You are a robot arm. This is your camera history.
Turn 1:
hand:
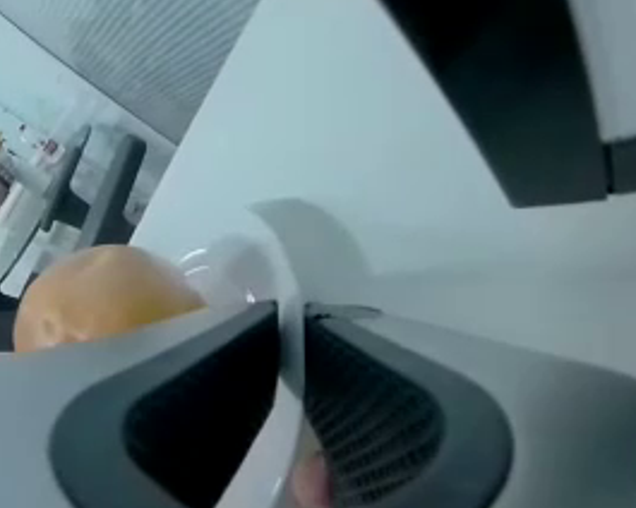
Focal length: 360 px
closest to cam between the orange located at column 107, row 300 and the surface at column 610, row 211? The surface at column 610, row 211
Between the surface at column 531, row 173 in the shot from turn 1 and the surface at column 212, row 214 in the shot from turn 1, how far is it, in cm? 18.7 cm
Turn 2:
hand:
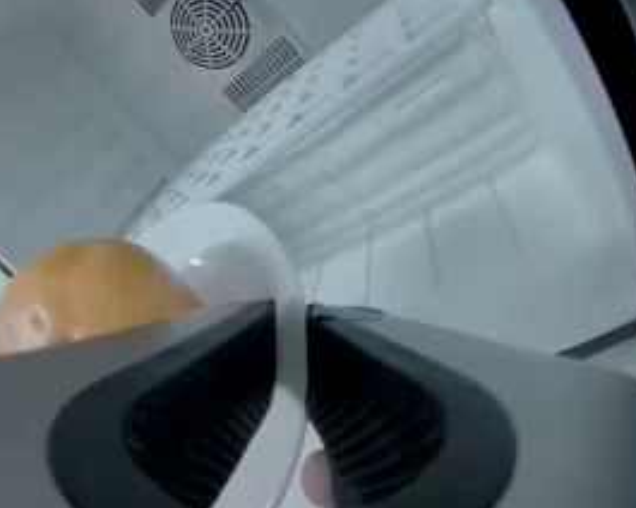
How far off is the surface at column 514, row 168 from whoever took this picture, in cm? 27.6 cm
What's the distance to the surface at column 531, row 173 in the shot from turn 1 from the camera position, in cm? 6.3 cm
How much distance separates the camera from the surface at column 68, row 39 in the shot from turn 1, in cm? 80.8 cm
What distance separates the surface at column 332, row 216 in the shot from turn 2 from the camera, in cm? 41.8 cm
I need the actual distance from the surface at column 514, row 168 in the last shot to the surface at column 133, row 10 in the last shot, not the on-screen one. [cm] 38.3 cm
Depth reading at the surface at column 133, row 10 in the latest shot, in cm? 26.9 cm
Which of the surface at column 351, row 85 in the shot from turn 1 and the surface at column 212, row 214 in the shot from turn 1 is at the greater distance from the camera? The surface at column 212, row 214 in the shot from turn 1
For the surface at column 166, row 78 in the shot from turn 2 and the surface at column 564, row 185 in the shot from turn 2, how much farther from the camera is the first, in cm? 9.0 cm
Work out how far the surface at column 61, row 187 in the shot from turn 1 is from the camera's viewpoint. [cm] 82.6 cm
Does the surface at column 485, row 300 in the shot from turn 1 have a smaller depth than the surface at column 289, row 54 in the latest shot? Yes
